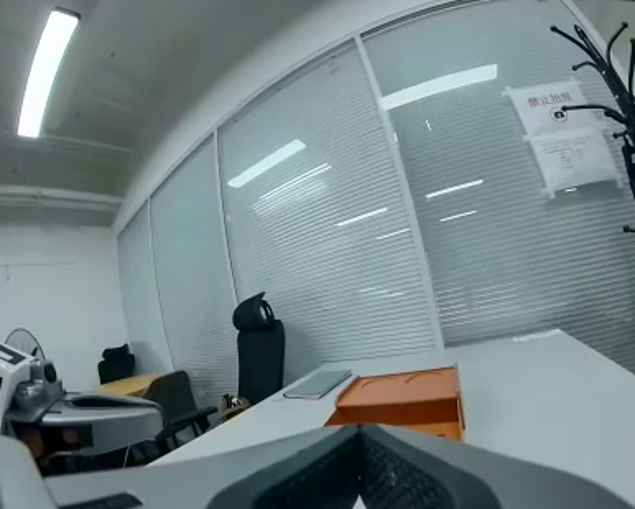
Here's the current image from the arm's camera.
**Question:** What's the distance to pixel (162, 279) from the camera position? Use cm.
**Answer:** 206 cm.

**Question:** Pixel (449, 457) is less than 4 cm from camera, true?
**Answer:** No.

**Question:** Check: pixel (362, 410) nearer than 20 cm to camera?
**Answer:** No.

